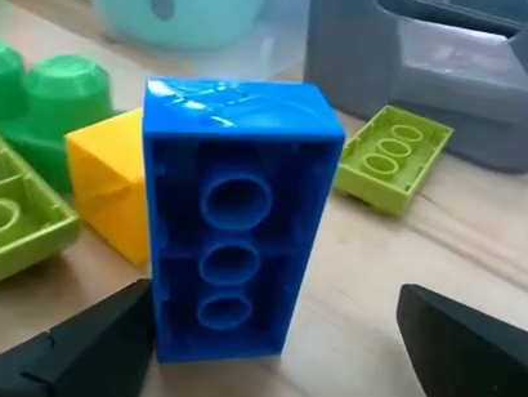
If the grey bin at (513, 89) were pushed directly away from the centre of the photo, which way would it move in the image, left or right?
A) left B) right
B) right

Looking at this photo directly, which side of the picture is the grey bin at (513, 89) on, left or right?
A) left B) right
B) right

